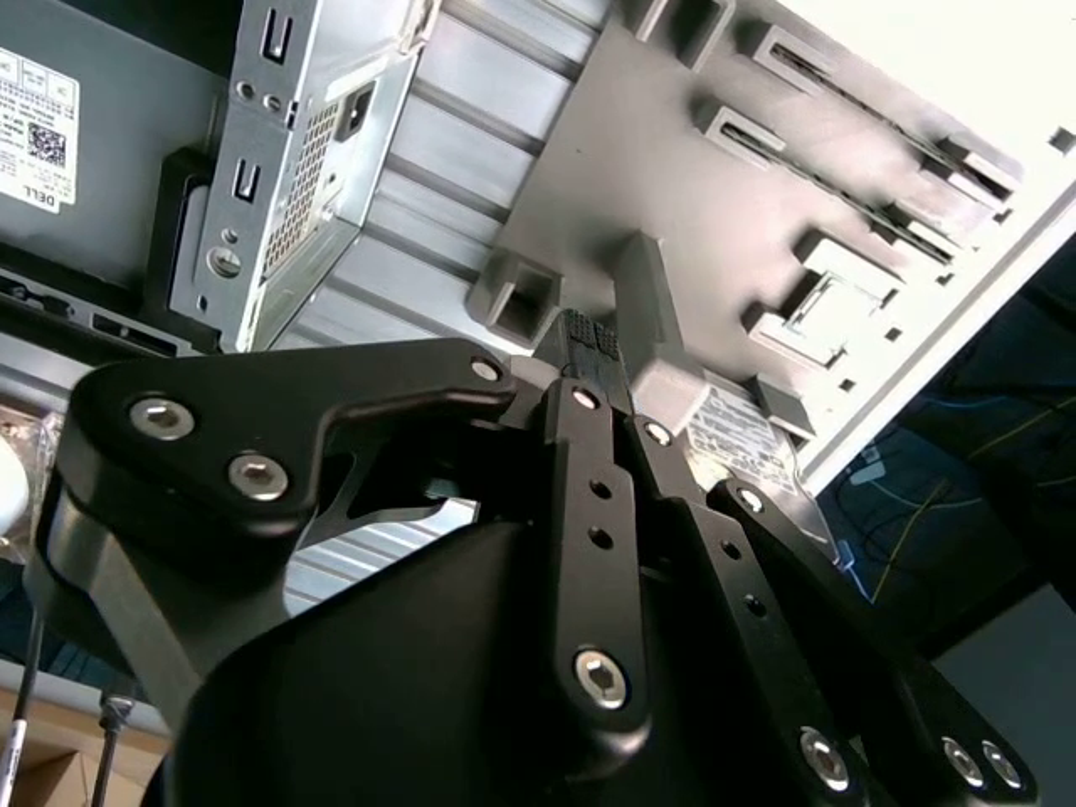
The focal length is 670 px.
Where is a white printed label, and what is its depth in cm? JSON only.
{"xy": [39, 100], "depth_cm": 18.3}
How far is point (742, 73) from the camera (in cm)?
30.7
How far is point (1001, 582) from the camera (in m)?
1.650
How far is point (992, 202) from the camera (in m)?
0.310
